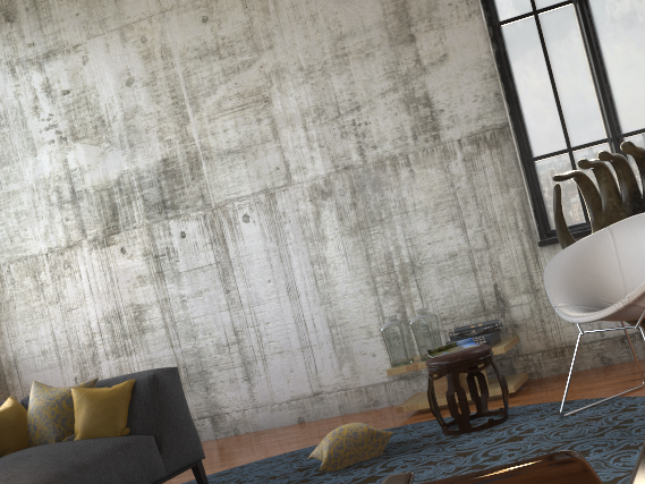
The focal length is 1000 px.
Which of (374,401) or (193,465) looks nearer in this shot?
(193,465)

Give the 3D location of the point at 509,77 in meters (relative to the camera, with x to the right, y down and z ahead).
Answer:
(1.38, -1.21, 7.31)

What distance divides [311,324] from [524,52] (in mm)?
2678

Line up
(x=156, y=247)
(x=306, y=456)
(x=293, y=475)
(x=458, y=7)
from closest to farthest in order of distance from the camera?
1. (x=293, y=475)
2. (x=306, y=456)
3. (x=458, y=7)
4. (x=156, y=247)

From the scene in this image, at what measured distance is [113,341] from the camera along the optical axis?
8744 millimetres

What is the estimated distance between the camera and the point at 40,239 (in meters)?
8.98

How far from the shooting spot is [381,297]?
7.74 meters

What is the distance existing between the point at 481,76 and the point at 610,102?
3.13 feet

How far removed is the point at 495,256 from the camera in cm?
736

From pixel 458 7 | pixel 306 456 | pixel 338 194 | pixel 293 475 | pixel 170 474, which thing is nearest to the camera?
pixel 170 474

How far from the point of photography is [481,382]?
639 cm

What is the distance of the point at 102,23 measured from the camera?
8.56 m

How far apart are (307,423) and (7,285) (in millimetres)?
3096

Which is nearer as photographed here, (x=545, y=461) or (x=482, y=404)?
(x=545, y=461)

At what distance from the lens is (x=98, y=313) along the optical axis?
8.79 metres

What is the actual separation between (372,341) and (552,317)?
1424mm

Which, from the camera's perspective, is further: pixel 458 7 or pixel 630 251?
pixel 458 7

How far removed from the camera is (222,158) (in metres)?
8.20

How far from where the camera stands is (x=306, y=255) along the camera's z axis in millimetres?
7971

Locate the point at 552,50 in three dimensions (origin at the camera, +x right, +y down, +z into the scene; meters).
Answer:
(1.67, -1.40, 7.18)

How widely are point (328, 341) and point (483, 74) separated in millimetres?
2407

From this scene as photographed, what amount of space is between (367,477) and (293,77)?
3.55 m

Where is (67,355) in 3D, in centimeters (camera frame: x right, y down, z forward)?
(-221, 98, 895)
